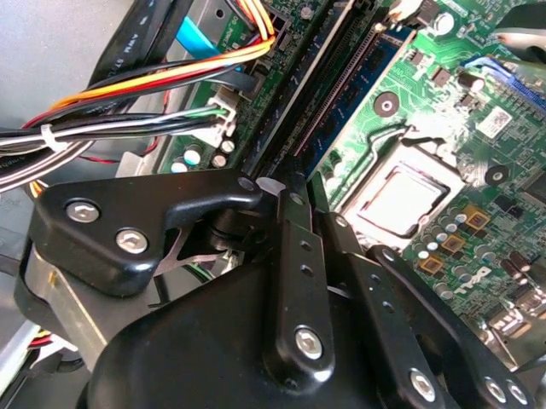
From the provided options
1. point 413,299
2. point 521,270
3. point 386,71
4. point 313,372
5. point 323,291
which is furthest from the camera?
point 521,270

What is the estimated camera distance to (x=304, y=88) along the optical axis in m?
0.146

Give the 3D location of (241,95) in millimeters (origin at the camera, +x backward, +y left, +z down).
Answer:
(-147, 13, -47)

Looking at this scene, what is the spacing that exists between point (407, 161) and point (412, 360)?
0.116 m

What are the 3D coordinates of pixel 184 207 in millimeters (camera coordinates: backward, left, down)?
(-92, 24, 2)

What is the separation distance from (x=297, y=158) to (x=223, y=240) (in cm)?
6.6

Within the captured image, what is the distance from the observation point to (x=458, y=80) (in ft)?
0.495

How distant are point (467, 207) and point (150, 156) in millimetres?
175

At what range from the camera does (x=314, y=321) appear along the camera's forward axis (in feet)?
0.239

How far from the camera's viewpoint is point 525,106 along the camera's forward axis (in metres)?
0.158

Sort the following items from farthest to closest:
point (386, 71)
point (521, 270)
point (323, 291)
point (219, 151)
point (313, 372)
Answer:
point (521, 270)
point (219, 151)
point (386, 71)
point (323, 291)
point (313, 372)

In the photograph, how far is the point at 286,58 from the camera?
0.471 ft

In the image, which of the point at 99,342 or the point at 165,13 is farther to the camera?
the point at 165,13

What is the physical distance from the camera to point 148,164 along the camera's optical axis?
184 mm

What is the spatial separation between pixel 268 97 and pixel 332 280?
8.8 centimetres

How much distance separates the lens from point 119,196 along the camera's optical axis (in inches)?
3.27

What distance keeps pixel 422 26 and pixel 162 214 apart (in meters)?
0.115

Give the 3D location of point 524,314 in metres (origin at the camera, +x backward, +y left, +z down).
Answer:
(-0.221, -0.167, 0.075)

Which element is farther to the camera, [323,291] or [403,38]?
[403,38]

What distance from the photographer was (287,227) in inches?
4.00

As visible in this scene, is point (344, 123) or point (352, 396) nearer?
point (352, 396)

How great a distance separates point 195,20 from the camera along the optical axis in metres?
0.146

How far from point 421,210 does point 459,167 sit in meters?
0.029
